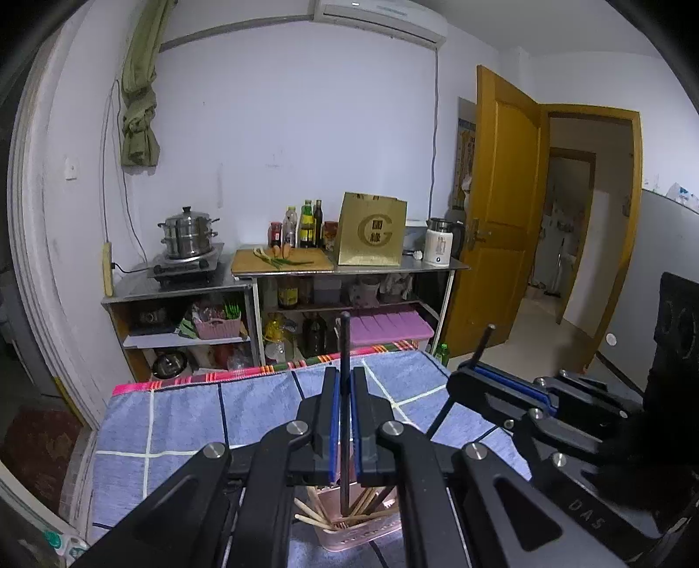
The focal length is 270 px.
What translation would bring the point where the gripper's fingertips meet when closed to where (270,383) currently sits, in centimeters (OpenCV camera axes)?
(-15.6, 12.6, 39.1)

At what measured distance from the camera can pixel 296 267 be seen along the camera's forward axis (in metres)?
1.122

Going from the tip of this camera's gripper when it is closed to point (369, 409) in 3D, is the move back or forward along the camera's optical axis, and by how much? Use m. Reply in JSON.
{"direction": "back", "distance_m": 0.039}

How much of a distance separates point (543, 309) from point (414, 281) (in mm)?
2210

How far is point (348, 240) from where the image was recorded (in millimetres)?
1152

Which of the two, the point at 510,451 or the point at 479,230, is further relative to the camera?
the point at 479,230

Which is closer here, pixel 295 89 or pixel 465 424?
pixel 465 424

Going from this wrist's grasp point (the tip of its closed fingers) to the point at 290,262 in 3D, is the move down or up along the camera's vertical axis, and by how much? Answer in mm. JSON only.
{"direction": "up", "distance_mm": 221}

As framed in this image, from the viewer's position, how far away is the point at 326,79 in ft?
3.666

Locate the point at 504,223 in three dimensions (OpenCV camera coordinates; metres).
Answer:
(1.006, -0.523, 1.436)

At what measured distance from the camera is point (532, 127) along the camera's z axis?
1168 mm

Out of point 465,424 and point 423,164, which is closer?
point 465,424

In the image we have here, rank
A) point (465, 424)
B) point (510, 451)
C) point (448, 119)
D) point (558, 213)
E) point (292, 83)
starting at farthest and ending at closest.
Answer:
point (558, 213) > point (448, 119) > point (292, 83) > point (465, 424) > point (510, 451)

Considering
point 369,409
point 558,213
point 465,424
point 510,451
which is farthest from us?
point 558,213

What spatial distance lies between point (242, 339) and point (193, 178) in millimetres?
918

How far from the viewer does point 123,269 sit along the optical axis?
1.017 meters

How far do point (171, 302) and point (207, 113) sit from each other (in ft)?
3.380

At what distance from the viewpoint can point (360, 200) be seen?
1.068m

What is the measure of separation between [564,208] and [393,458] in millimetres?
4346

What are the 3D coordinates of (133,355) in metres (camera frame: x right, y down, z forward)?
(-1.111, 0.256, 1.051)

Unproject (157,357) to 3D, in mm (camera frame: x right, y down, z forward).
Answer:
(-1056, 287, 1208)

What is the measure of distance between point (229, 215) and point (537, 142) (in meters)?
2.068

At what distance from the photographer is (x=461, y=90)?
1.294 m

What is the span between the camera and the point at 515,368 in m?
1.694

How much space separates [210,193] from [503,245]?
5.913 feet

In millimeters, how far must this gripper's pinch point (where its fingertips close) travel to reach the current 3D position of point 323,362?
493

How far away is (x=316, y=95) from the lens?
3.791ft
